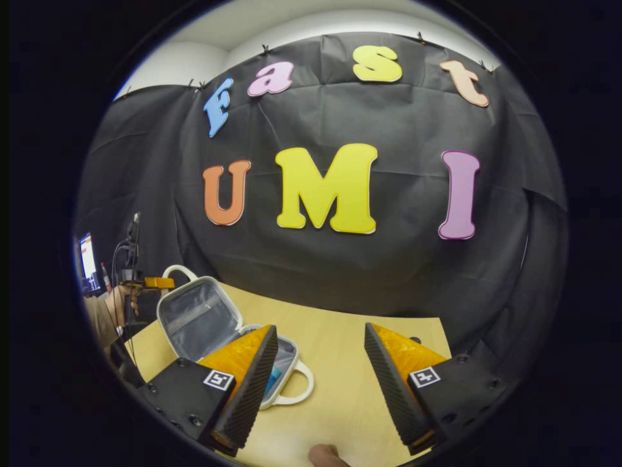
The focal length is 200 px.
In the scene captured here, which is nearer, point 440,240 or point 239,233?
point 440,240

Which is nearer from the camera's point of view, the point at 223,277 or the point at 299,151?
the point at 299,151

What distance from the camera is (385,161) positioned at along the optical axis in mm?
543

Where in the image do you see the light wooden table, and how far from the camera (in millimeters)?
[345,370], 406 millimeters

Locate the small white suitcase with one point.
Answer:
(210, 324)

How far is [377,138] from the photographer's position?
0.52m

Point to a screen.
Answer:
(87, 257)

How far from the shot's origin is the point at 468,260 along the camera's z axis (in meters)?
0.52

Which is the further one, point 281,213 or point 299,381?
point 281,213

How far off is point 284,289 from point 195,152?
2.848 feet

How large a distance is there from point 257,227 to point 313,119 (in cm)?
50.1

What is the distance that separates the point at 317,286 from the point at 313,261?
0.12 metres

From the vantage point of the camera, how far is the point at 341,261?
2.219 feet

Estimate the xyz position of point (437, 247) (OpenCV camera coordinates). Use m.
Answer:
(0.421, 0.044, 0.554)

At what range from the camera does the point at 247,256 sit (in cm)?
79.4

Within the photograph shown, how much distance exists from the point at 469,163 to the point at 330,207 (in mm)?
542

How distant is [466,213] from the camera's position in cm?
48.7

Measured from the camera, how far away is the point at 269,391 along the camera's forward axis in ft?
0.99

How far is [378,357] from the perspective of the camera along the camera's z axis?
95 millimetres

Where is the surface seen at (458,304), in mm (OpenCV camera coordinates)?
(589, 308, 556)
